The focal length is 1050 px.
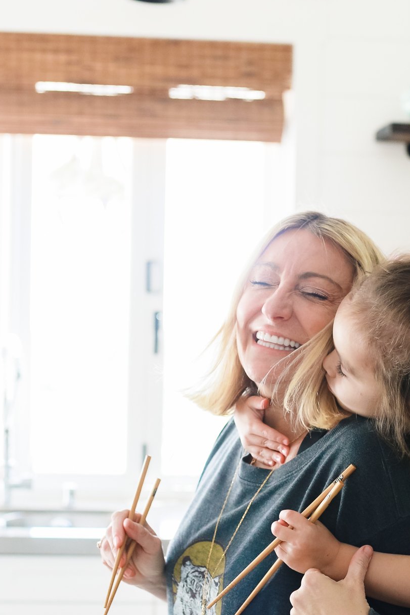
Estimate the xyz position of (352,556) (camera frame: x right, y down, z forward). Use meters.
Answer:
(0.16, 0.27, 1.11)

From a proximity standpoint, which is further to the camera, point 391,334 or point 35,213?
point 35,213

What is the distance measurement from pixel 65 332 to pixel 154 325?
0.32 m

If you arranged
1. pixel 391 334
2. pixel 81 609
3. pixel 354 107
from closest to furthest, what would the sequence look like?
pixel 391 334
pixel 81 609
pixel 354 107

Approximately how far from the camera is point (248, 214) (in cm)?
378

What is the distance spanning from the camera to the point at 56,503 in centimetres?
367

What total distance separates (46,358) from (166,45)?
1.15m

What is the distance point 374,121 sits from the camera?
142 inches

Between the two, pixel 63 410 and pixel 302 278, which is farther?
pixel 63 410

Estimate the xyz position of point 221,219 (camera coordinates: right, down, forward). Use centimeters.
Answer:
(6, -31, 377)

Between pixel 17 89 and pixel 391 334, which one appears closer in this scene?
pixel 391 334

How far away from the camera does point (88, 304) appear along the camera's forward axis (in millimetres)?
3751

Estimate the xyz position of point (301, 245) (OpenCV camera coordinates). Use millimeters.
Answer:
(125, -80, 1377)

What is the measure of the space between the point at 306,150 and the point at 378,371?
246 cm

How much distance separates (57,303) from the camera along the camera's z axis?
3749 mm

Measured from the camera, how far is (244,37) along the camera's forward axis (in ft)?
11.7

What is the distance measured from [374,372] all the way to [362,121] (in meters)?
2.53

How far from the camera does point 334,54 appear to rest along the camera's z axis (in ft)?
11.8

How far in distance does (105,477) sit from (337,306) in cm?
251

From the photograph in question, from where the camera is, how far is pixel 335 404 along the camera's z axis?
1.29 metres

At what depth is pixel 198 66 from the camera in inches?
141

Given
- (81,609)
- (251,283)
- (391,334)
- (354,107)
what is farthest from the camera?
(354,107)

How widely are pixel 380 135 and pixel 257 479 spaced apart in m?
2.38
